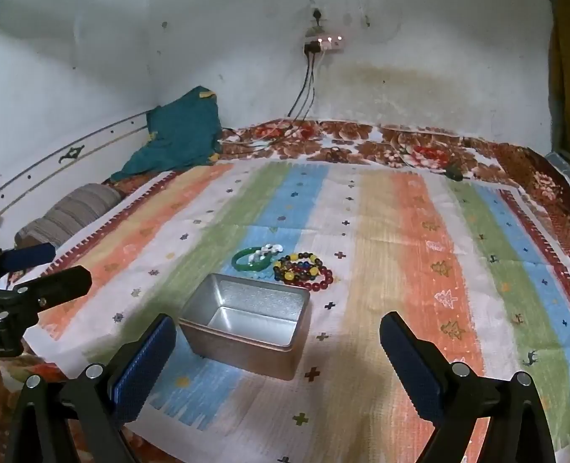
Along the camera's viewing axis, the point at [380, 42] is 31.7 in out.
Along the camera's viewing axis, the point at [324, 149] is 36.9 in out.
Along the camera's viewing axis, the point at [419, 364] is 2.8 in out.
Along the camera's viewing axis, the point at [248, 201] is 25.7 in out.
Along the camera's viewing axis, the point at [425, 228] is 19.6 in out.
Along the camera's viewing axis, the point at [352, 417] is 8.4 in out.
